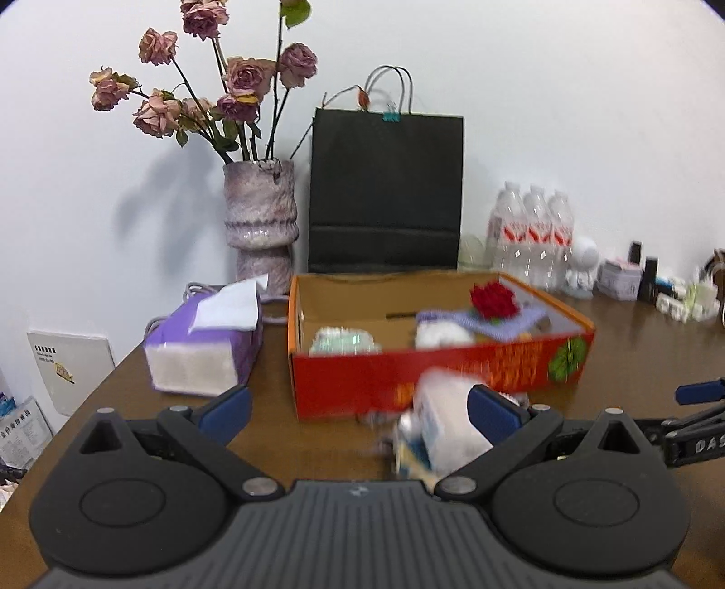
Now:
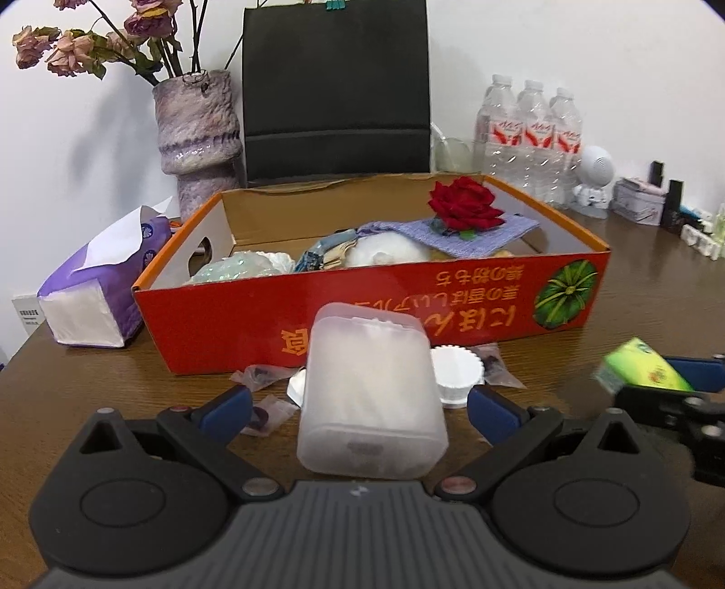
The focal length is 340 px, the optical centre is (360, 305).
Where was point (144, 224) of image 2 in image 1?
[258, 298]
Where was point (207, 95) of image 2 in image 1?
[278, 183]
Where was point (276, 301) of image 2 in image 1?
[397, 367]
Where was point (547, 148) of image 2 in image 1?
[545, 243]
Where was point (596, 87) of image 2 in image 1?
[586, 184]
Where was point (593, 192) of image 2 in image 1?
[581, 276]
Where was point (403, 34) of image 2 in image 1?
[444, 151]
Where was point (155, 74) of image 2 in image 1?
[229, 152]
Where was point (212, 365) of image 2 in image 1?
[335, 411]
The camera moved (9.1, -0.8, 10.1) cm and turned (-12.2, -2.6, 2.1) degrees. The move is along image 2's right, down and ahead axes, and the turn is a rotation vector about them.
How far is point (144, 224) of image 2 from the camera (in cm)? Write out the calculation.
In image 1: (258, 298)
Lens distortion: too large to triangulate
Estimated depth ≈ 24.7 cm
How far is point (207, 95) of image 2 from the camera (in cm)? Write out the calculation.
In image 1: (278, 183)
Lens distortion: too large to triangulate
Estimated depth ≈ 37.2 cm
